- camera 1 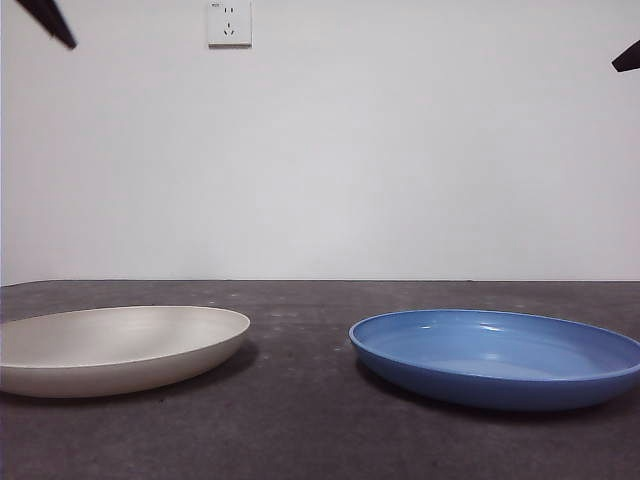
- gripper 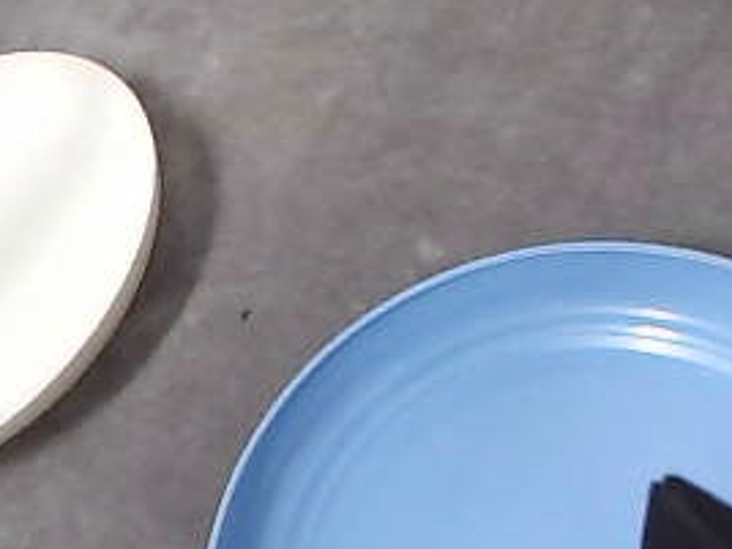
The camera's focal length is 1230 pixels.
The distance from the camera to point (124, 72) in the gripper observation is 52.6 centimetres.
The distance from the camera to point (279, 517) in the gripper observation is 36.6 centimetres.
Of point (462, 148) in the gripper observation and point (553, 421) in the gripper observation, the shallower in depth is point (553, 421) in the gripper observation.
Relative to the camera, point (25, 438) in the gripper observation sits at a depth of 43.5 centimetres.
